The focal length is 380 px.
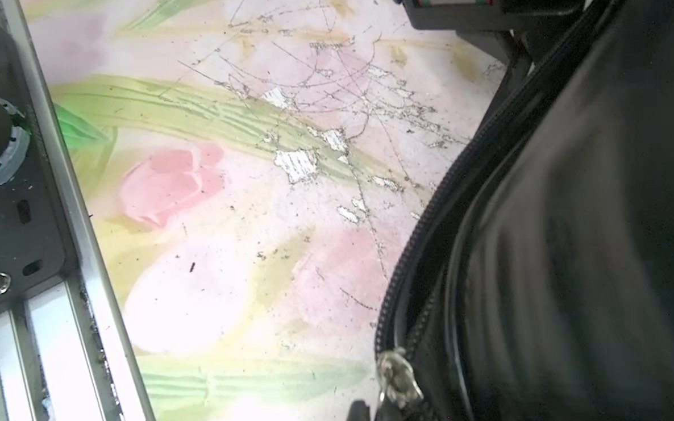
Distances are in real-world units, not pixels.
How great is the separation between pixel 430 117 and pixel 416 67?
1.69 inches

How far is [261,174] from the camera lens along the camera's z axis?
0.835ft

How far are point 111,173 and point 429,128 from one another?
8.38 inches

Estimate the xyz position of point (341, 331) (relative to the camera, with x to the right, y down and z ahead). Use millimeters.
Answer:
(4, 63, 216)

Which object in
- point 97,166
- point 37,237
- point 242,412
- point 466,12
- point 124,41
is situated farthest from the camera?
point 124,41

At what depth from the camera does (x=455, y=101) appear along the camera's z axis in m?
0.271

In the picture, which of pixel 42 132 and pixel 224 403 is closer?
pixel 224 403

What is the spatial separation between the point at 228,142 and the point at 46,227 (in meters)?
0.112

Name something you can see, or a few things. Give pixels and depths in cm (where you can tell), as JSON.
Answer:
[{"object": "silver zipper slider", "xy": [394, 380]}, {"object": "metal rail", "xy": [62, 341], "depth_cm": 22.1}, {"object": "zipper track", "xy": [414, 249]}]

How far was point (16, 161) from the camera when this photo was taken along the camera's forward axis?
24.6 cm

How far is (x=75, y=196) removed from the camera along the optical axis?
0.828 ft

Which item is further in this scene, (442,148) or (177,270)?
(442,148)

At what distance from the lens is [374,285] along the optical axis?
0.225 meters

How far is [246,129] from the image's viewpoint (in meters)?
0.268

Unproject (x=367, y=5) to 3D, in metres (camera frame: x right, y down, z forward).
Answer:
(0.026, -0.155, 0.308)

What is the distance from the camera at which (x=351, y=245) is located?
235 mm

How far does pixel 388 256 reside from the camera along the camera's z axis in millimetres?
231

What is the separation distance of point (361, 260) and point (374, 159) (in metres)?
0.066
